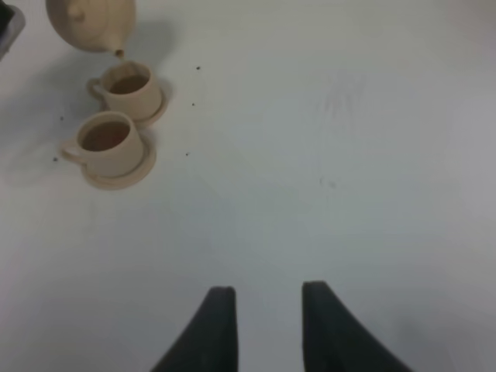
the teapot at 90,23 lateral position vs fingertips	13cm left.
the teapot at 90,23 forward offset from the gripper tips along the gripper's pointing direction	34cm.
